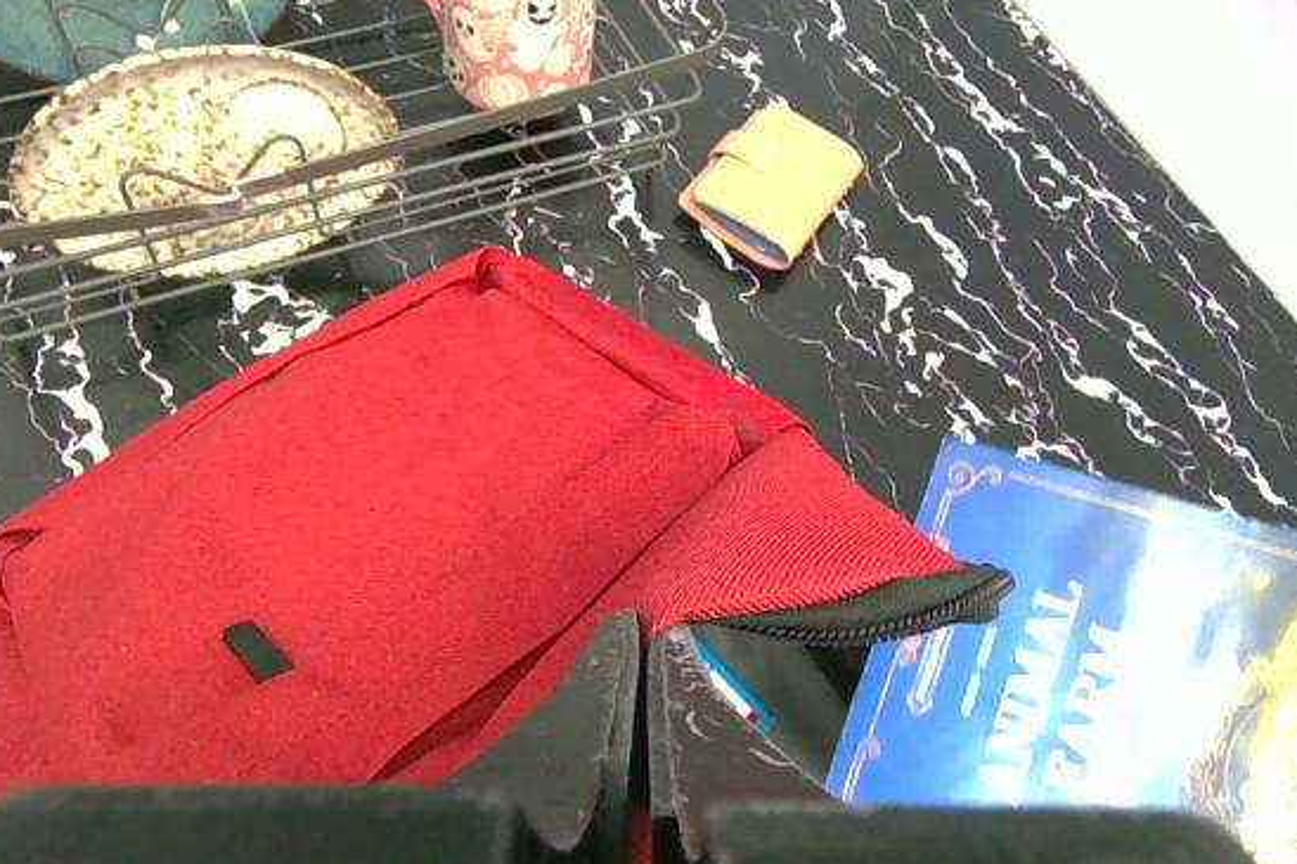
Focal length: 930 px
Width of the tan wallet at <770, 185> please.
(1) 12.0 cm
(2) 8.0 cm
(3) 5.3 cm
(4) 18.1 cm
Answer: (2)
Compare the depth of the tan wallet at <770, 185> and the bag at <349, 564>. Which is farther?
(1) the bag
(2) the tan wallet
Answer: (2)
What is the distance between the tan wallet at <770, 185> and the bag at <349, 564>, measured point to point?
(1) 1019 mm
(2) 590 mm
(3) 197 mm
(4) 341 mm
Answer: (4)
